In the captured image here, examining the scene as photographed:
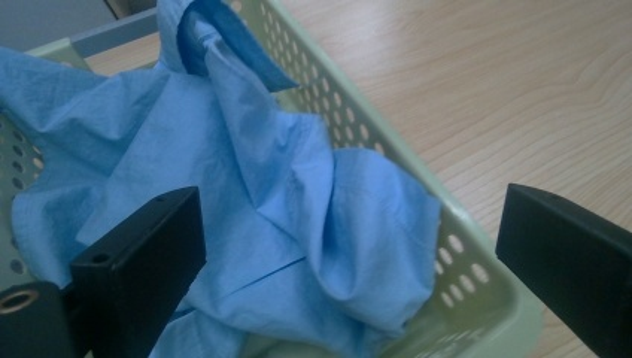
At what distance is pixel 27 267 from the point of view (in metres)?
0.176

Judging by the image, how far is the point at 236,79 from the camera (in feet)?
0.554

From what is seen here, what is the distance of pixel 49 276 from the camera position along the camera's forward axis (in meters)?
0.172

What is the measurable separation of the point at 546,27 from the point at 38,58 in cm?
42.8

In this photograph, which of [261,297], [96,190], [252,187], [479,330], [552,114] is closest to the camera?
[479,330]

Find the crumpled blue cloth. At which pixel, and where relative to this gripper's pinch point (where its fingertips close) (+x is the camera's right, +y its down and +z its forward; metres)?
(246, 202), offset (-0.052, 0.008, 0.083)

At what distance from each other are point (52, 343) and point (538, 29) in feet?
1.350

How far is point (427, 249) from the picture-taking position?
0.143 m

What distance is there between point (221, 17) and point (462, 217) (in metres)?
0.160

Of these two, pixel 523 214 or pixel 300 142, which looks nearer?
pixel 523 214

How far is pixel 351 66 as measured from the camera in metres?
0.311

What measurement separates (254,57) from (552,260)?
0.597 ft

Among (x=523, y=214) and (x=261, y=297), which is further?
(x=261, y=297)

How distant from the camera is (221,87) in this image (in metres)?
0.170

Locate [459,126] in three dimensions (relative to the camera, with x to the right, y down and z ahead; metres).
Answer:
(0.118, -0.042, 0.261)

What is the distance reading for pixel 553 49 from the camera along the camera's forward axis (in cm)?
29.8

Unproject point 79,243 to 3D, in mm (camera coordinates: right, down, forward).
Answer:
(-140, 39, 190)

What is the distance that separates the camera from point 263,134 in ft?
0.641
